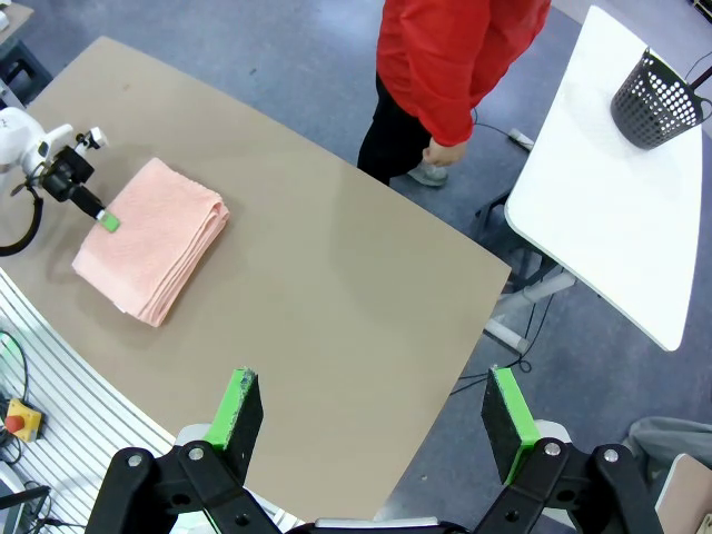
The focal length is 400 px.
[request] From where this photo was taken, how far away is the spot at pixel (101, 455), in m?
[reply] 0.681 meters
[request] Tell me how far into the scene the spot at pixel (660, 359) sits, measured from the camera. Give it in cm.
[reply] 173.2 centimeters
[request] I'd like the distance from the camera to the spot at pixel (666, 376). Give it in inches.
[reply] 67.3 inches
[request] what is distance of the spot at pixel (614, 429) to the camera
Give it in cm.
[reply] 160.1 centimeters
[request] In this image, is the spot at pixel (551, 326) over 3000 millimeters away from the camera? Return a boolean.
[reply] false
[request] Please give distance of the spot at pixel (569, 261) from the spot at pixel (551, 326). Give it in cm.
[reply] 105.0 centimeters
